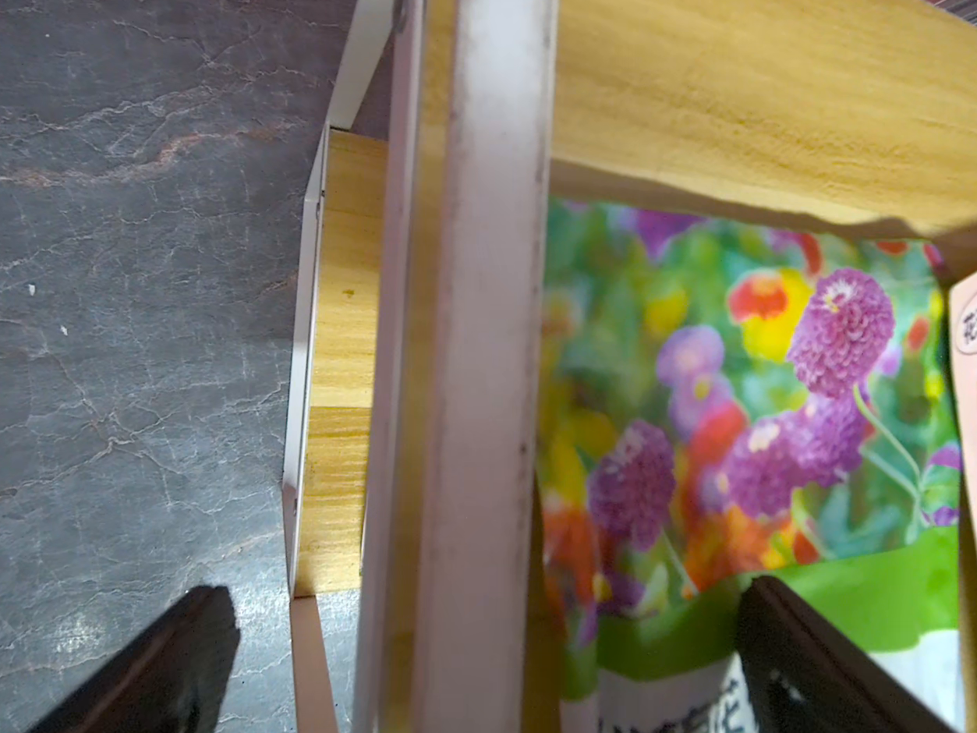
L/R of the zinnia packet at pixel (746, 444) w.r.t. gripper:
Right.
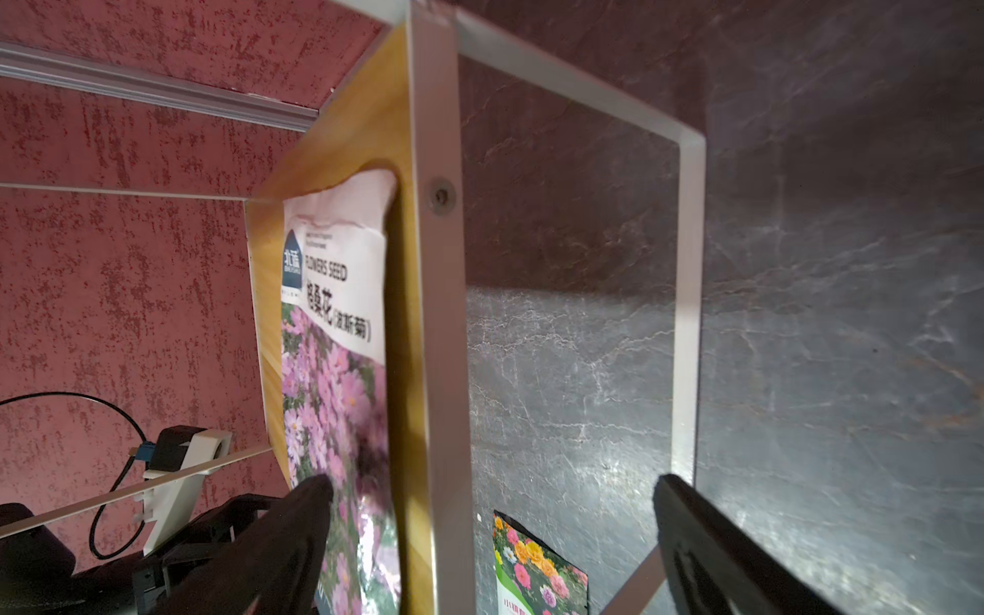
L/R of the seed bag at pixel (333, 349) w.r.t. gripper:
Left.
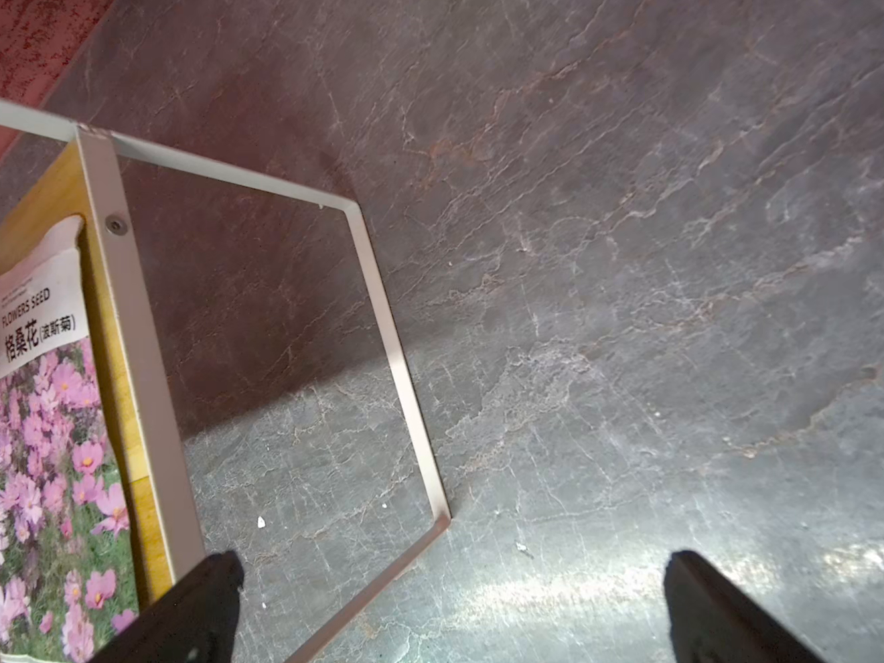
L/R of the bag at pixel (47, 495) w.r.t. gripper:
Left.
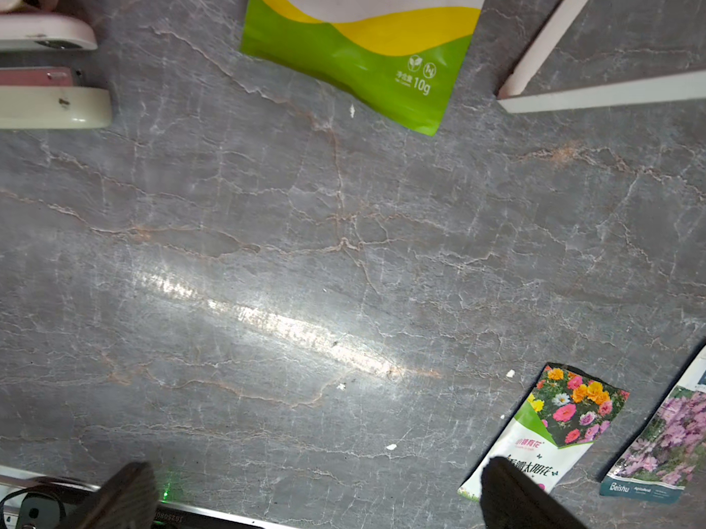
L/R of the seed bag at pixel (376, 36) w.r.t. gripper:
Right.
